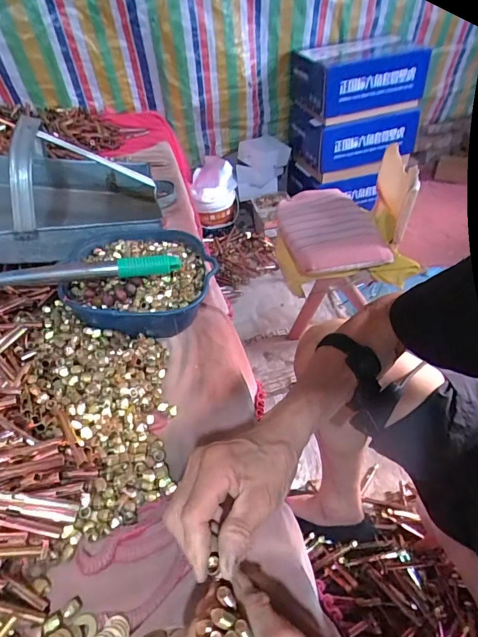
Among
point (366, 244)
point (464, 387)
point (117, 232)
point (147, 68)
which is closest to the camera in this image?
point (464, 387)

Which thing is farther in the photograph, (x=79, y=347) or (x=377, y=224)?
(x=377, y=224)

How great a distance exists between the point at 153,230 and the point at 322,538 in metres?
0.656

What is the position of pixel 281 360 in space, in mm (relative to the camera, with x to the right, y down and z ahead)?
(126, 125, 1201)

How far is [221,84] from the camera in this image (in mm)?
1582

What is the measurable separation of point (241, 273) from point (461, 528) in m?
1.128

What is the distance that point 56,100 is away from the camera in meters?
1.385

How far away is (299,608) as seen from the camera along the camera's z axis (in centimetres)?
37.0

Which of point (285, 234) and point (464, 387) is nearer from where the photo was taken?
point (464, 387)

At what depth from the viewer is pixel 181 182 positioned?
1102 mm

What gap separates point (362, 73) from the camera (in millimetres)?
1473

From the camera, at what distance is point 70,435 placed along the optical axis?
47.2 cm

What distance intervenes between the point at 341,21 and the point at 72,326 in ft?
5.471

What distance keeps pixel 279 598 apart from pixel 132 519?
0.166 m

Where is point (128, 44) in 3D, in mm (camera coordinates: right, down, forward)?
(-389, -961, 1414)

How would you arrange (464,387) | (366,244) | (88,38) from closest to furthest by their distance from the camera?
(464,387) < (366,244) < (88,38)

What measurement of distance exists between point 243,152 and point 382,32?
72.3cm

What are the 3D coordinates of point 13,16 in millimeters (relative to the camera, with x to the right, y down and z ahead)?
(-650, -869, 1160)

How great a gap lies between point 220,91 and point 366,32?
63.5 centimetres

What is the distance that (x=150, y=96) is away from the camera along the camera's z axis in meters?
1.562

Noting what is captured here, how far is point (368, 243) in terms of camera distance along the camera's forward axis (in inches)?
41.85

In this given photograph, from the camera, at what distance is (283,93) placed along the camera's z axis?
1.743 meters

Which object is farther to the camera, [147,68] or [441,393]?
[147,68]
